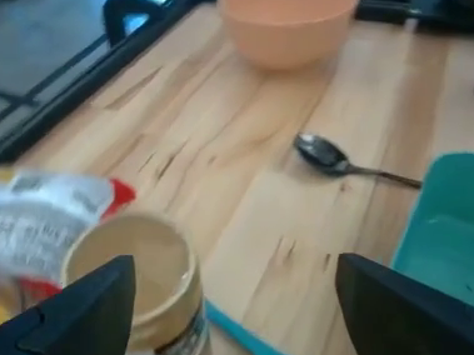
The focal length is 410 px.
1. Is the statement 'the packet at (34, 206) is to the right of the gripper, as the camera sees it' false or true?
false
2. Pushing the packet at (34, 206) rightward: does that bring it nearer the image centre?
yes
